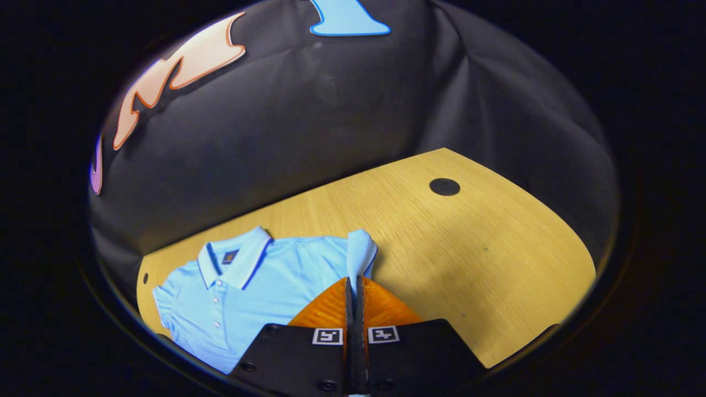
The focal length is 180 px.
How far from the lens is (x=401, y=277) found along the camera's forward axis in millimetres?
167

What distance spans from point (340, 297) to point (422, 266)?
11.0cm

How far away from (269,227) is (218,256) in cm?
12.3

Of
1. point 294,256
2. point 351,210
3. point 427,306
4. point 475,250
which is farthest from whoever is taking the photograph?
point 351,210

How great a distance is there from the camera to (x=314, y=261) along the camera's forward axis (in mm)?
205

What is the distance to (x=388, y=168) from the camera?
35.2cm

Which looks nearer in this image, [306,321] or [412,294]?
[306,321]

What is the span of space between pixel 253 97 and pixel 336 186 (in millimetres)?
242

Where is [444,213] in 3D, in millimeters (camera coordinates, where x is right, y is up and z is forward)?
(128, -17, 225)

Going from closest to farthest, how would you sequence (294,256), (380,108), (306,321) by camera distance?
1. (306,321)
2. (294,256)
3. (380,108)

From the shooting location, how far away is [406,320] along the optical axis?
2.81 inches

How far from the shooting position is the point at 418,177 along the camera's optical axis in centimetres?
30.8

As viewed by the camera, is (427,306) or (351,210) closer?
(427,306)

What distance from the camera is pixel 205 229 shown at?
11.46 inches

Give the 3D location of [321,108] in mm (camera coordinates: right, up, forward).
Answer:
(-54, 185, 261)

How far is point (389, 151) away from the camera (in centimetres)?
37.5

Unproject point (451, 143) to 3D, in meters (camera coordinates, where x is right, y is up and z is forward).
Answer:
(0.292, 0.200, 0.439)

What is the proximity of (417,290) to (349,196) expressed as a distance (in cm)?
20.2

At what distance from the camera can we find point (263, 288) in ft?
0.561

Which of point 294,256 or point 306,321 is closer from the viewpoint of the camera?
point 306,321

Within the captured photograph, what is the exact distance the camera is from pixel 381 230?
0.742 feet

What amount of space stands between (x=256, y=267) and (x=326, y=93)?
329 mm

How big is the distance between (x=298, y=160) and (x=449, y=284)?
0.314 meters
